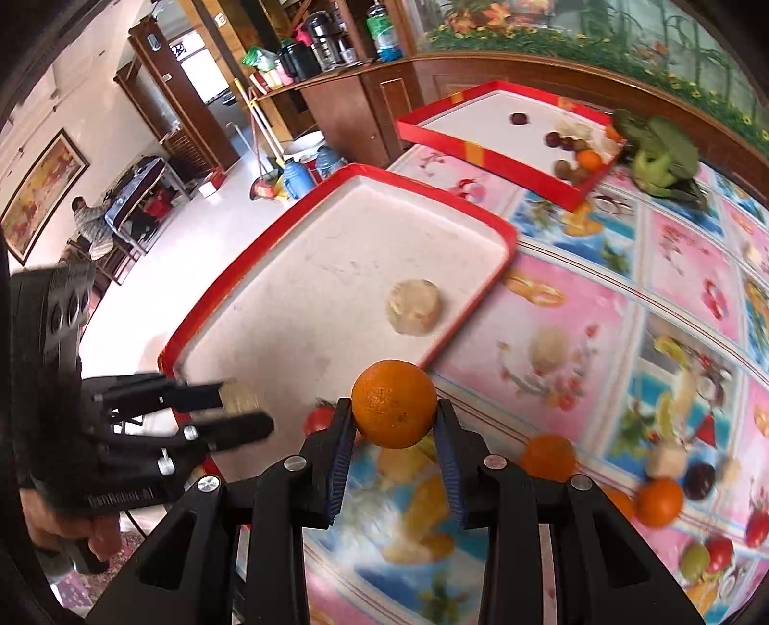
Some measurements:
For a 1.4cm opening, is the orange located at (393, 395) narrow enough? True or false?
=> false
What's the range from the camera to the orange located at (393, 395)?
=> 10.6cm
